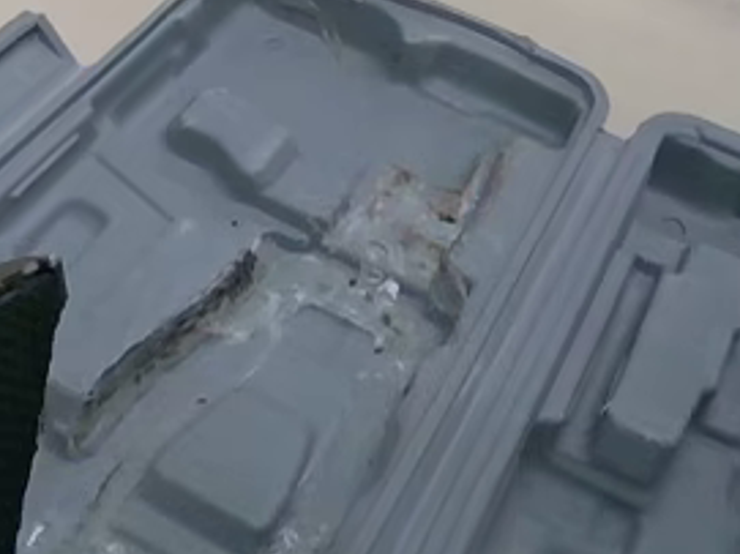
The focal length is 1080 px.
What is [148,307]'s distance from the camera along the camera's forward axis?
0.777 ft

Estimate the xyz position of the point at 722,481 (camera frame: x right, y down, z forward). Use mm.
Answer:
(75, 43, 233)

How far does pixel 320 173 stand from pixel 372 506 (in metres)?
0.090

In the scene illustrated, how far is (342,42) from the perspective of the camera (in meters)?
0.309

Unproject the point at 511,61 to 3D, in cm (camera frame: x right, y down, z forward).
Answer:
(3.9, -6.0, 29.7)

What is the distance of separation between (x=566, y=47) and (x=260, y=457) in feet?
0.588

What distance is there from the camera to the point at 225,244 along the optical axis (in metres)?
0.250

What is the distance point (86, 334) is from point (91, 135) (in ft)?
0.197

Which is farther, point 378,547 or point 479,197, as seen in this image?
point 479,197

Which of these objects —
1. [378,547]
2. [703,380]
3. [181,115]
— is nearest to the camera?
[378,547]

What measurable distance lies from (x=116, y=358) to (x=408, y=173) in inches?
3.64

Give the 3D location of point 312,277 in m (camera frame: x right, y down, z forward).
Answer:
(-0.014, 0.000, 0.255)

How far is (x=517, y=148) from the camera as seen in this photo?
0.279 m

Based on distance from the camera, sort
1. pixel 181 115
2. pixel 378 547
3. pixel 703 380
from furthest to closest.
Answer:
pixel 181 115, pixel 703 380, pixel 378 547

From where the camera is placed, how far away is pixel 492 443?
221 millimetres

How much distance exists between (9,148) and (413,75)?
115 mm

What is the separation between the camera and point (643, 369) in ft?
0.783

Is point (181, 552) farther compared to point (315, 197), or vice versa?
point (315, 197)

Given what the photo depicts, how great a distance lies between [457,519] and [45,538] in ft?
0.258

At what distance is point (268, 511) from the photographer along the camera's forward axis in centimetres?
21.6

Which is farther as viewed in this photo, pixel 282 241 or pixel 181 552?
pixel 282 241

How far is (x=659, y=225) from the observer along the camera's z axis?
275mm

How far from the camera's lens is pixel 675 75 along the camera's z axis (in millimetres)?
335
